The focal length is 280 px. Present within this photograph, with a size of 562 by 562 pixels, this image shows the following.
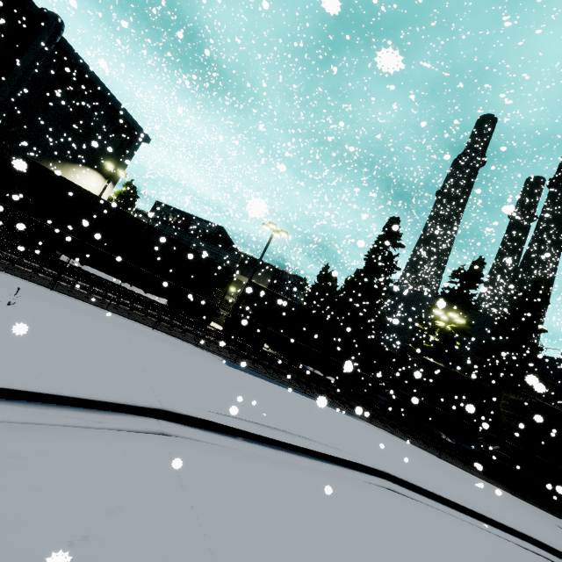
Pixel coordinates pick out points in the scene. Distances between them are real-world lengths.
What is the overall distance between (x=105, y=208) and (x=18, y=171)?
3823 mm

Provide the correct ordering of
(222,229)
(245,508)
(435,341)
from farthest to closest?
1. (222,229)
2. (435,341)
3. (245,508)

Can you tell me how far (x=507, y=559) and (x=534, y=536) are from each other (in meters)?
3.08

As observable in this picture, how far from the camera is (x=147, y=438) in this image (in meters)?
4.57

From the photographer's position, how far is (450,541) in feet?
20.4

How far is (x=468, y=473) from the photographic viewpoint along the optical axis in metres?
13.5

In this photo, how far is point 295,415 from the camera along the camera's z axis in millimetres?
9008

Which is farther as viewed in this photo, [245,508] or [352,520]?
[352,520]

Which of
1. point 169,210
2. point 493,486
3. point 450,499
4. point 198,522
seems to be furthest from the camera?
point 169,210

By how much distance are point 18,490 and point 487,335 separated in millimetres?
37233

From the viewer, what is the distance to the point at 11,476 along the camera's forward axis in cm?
288

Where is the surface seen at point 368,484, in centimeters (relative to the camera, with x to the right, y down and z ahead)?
(223, 518, 716)

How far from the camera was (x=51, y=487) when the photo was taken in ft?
9.75

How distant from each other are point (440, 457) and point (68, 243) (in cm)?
2254

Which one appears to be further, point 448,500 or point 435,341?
point 435,341

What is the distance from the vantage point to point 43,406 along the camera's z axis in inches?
158

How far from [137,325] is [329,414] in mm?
8777

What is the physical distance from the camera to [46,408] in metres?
4.00

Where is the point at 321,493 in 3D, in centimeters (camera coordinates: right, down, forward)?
(81, 421, 558)

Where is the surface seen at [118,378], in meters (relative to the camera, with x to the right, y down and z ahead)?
(-3.23, 1.92, 5.57)

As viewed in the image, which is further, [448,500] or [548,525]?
[548,525]

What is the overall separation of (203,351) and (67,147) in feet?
89.5

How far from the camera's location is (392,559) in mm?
4574
